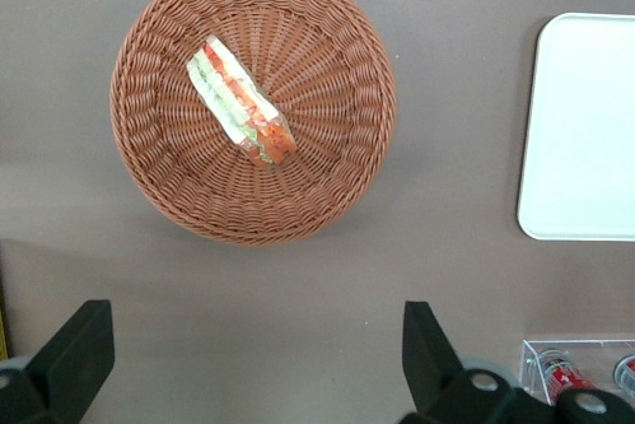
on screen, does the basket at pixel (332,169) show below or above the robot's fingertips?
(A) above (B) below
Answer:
(A) above
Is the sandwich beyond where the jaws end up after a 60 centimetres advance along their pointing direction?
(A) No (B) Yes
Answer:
(A) No
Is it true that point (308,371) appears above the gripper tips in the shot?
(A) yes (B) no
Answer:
(B) no
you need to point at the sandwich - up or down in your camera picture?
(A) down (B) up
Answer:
(B) up
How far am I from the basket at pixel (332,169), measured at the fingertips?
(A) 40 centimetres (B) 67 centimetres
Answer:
(A) 40 centimetres
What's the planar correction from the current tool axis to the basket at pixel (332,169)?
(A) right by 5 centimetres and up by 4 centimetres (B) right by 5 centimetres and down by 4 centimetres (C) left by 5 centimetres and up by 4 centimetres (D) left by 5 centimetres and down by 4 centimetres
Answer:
(B) right by 5 centimetres and down by 4 centimetres
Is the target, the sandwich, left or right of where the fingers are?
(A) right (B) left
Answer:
(B) left
